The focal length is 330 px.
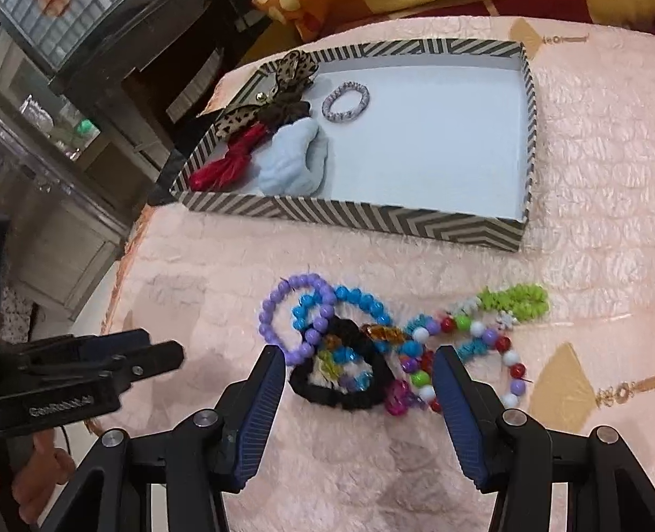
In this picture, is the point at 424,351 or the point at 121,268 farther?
the point at 121,268

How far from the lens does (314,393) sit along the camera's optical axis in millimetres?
193

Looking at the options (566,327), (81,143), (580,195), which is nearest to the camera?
(566,327)

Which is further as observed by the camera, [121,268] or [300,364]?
[121,268]

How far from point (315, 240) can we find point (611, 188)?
0.780 ft

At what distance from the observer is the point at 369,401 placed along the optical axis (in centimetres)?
16.6

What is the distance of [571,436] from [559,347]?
0.378 ft

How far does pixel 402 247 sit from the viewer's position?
0.223 meters

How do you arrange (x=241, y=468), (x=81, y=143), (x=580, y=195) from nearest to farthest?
(x=241, y=468) → (x=580, y=195) → (x=81, y=143)

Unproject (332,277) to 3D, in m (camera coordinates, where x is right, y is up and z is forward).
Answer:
(0.003, -0.008, 0.234)

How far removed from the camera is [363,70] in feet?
1.117

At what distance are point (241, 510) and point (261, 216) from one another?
0.238 m

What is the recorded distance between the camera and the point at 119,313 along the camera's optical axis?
0.318 metres

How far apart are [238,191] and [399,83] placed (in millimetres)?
202

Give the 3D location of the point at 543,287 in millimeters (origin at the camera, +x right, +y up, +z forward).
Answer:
(133, -13, 173)

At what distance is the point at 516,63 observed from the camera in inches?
9.77

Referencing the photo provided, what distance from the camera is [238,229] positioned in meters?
0.295

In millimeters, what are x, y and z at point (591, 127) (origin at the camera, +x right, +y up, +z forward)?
(228, 124, 201)

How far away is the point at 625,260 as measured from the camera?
15.3 cm

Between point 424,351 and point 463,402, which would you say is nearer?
point 463,402

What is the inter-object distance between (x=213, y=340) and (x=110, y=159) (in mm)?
2007

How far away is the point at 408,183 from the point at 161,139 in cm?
48.5

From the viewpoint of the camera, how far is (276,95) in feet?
1.127
